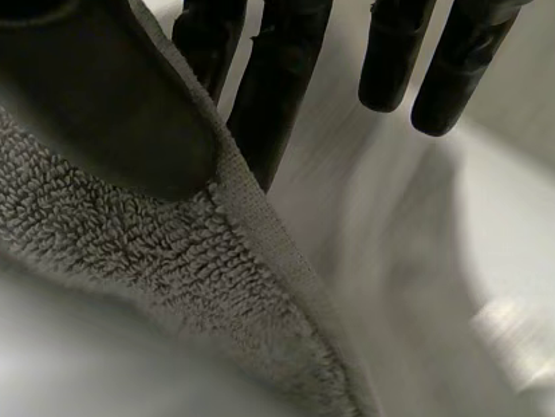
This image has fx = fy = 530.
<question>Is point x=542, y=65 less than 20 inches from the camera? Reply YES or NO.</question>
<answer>NO.</answer>
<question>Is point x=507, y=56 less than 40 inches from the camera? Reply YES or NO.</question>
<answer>YES.</answer>
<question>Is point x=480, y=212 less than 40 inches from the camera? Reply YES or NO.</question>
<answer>YES.</answer>
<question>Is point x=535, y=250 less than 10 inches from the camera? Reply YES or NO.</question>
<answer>NO.</answer>
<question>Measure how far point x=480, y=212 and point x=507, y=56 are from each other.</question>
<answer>My estimate is 280 millimetres.</answer>
